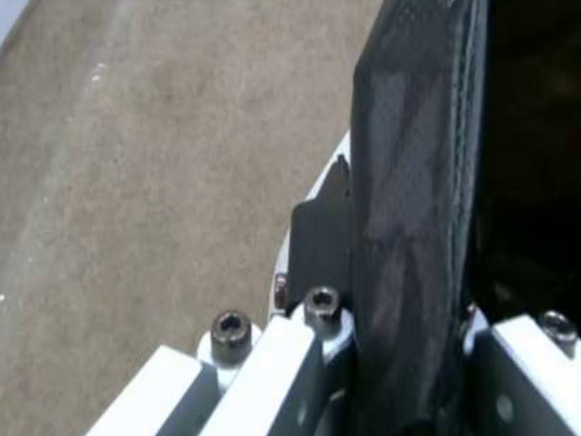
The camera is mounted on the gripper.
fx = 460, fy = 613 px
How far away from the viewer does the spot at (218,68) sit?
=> 72.4 centimeters
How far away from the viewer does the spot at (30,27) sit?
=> 79.5 centimeters
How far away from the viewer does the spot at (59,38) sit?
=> 77.7 centimeters
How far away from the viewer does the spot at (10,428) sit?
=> 46.0 centimeters
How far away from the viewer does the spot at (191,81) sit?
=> 71.0 centimeters
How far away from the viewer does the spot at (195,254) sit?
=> 54.9 centimeters
